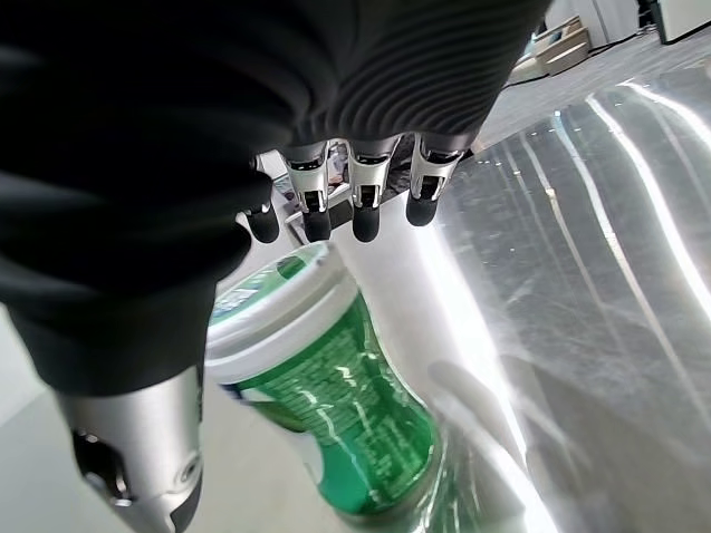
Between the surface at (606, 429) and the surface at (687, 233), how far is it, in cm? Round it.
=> About 11 centimetres.
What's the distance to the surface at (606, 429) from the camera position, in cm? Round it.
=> About 13 centimetres.
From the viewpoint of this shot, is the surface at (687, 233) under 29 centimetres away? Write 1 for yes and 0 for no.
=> 1
